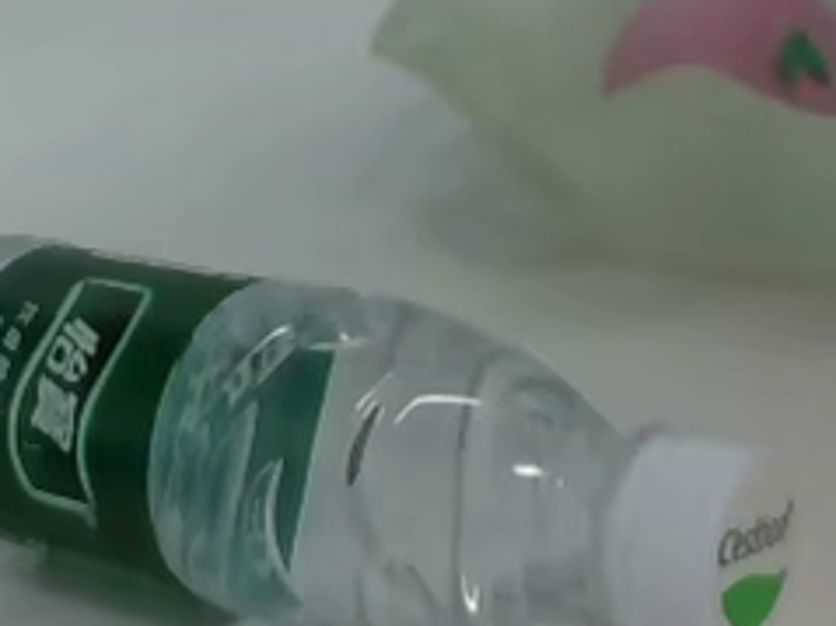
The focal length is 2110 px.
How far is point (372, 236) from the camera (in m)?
0.565
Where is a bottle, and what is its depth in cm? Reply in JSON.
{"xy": [334, 459], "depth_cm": 34.2}
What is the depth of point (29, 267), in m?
0.402
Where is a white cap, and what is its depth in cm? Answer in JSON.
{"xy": [701, 536], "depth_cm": 31.2}
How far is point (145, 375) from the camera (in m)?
0.365
